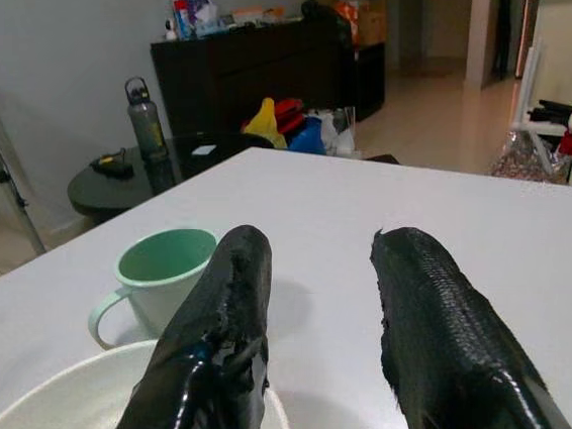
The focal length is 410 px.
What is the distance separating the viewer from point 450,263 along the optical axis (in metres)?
0.07

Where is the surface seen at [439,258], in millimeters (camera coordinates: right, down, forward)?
(28, 8, 75)

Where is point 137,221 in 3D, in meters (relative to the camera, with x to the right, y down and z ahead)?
(-0.198, 0.010, 0.557)

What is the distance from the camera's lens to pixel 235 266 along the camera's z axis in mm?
75

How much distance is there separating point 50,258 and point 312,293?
0.33 meters

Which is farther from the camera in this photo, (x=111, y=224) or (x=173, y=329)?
(x=111, y=224)

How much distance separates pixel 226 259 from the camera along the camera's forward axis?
0.252 ft

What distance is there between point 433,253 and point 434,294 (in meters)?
0.01

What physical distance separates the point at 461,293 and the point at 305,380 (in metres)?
0.25

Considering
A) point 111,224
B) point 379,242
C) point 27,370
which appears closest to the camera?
point 379,242

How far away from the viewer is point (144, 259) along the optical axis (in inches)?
13.46

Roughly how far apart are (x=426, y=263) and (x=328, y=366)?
0.25 meters

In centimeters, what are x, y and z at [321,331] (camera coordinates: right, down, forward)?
(2.9, 9.4, 33.2)

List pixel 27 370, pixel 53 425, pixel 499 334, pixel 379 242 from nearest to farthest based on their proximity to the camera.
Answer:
1. pixel 499 334
2. pixel 379 242
3. pixel 53 425
4. pixel 27 370

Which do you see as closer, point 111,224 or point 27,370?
point 27,370

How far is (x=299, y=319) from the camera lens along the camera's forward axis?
0.35m

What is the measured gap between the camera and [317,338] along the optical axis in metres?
0.33

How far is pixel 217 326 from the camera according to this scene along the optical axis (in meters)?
0.06

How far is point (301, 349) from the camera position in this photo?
318 mm

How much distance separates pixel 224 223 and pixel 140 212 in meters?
0.14

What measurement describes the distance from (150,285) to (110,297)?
0.03 meters

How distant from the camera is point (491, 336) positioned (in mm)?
59
